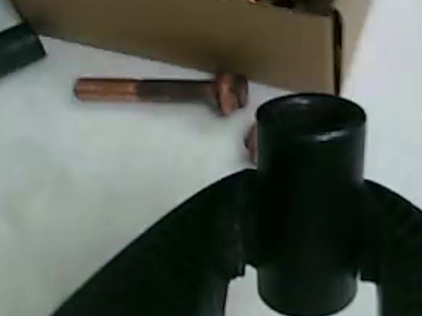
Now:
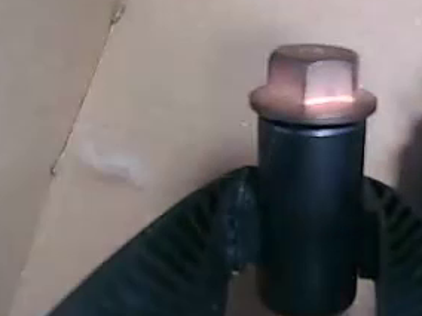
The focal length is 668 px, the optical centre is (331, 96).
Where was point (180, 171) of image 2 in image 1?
out of view
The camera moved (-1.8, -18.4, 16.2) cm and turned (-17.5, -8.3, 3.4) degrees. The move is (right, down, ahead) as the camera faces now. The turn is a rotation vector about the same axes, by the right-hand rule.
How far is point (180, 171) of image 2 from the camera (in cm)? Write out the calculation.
Same point in image 1: out of view, so can't triangulate
Depth by eye ≈ 15.2 cm
